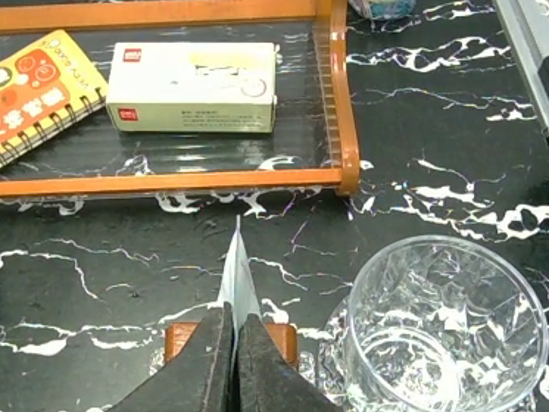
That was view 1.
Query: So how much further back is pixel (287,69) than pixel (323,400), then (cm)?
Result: Approximately 37 centimetres.
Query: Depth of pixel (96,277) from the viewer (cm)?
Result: Approximately 35 centimetres.
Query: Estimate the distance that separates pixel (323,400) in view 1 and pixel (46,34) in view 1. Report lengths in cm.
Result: Approximately 45 centimetres.
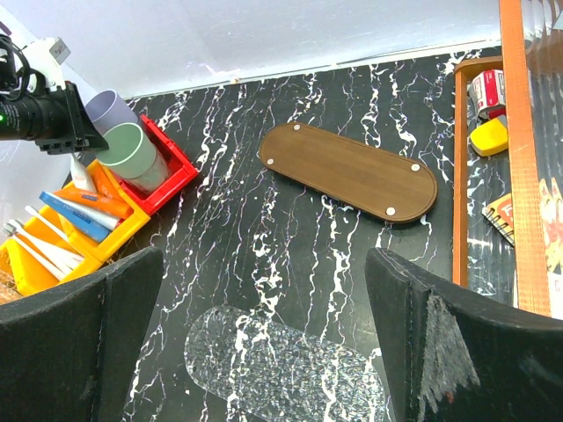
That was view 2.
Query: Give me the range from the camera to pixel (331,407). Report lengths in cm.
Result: Approximately 42 centimetres.
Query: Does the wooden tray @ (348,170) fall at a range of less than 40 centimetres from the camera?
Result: No.
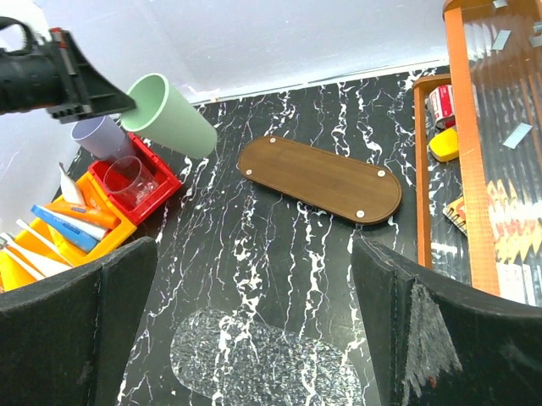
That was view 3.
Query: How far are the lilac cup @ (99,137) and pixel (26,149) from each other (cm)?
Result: Approximately 36 centimetres.
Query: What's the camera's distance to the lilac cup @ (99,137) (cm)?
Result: Approximately 60 centimetres.
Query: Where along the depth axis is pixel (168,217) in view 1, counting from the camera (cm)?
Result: Approximately 38 centimetres.
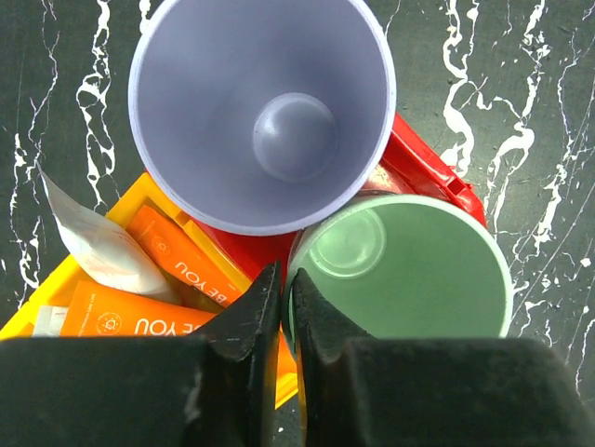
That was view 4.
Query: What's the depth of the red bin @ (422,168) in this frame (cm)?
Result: Approximately 19 centimetres.
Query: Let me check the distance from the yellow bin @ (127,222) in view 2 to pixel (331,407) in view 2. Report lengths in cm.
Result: Approximately 45 centimetres.
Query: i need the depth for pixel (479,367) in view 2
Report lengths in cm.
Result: Approximately 7 centimetres.
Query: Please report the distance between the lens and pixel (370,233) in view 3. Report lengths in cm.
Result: Approximately 50 centimetres.
